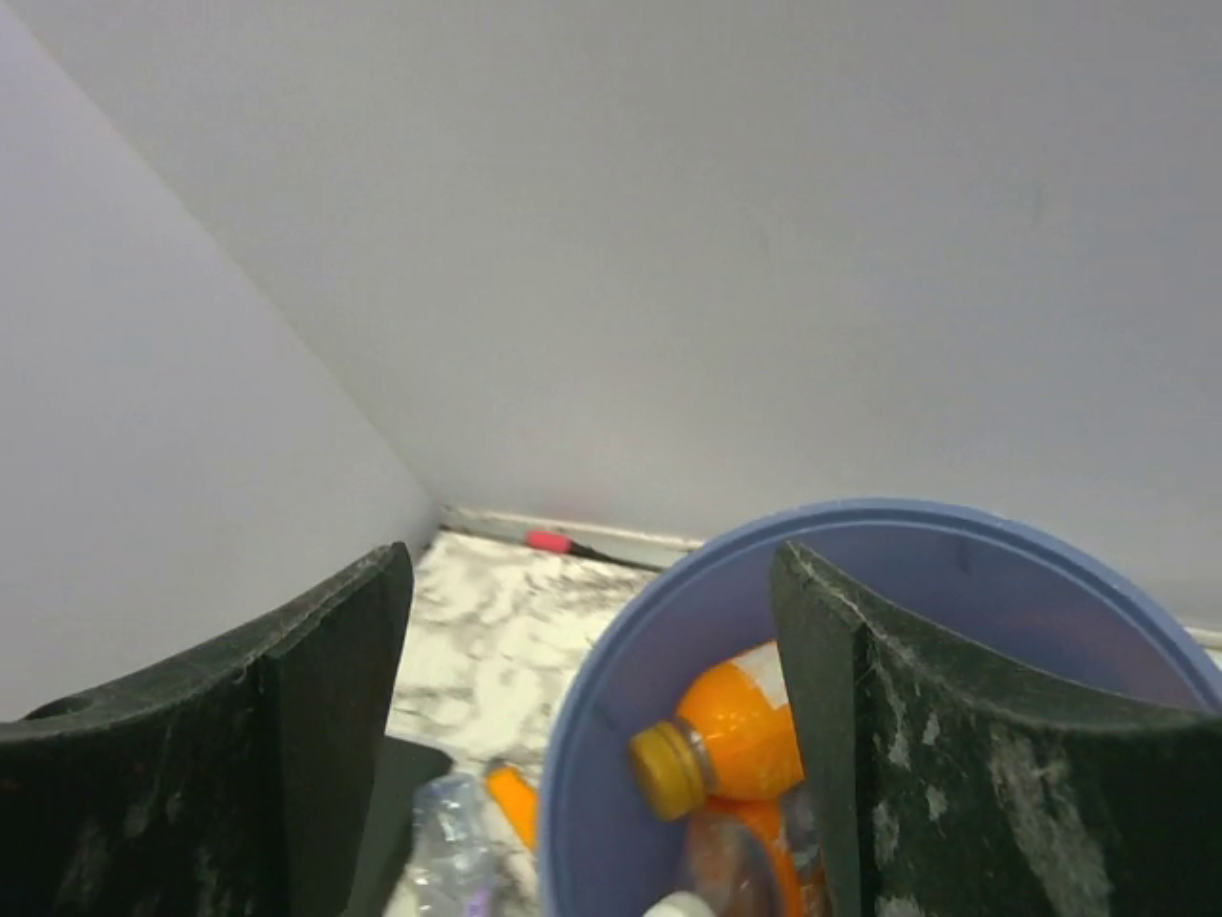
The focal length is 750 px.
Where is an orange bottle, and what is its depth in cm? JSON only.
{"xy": [728, 744], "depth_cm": 32.8}
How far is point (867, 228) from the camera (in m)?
0.405
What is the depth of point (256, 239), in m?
0.661
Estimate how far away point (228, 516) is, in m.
0.711
